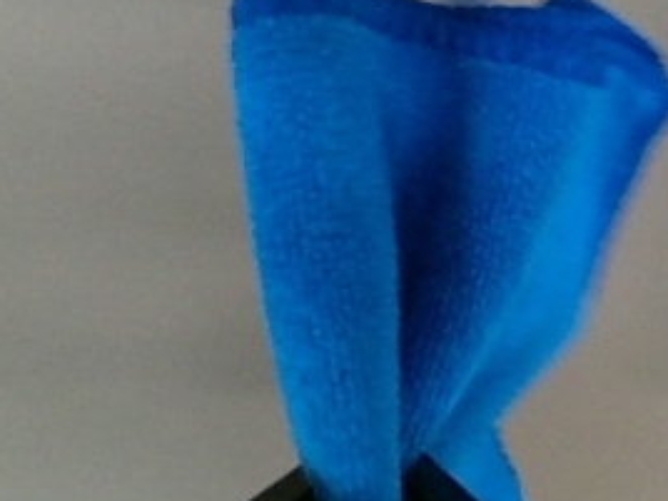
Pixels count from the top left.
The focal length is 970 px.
Q: Which is the more distant of point (71, 133) and point (365, 160)?
A: That's point (71, 133).
Q: Which is the more distant of point (419, 243) and point (213, 248)?
A: That's point (213, 248).
Q: Which is the more distant of the towel at (419, 280) and point (188, 228)?
A: That's point (188, 228).
Q: Depth of point (402, 315) from the viewer? Use centimeters.
A: Around 16.8 cm.
Q: I need to know if point (245, 3) is closer than 7 cm to the camera.
A: no
Q: Give me the direct distance from the towel at (419, 280) to point (188, 228). Use centimeters.
A: My estimate is 15.4 cm.
Q: What is the distance between point (402, 315) and point (365, 160), measured point to point? Use centimeters.
A: My estimate is 3.0 cm.
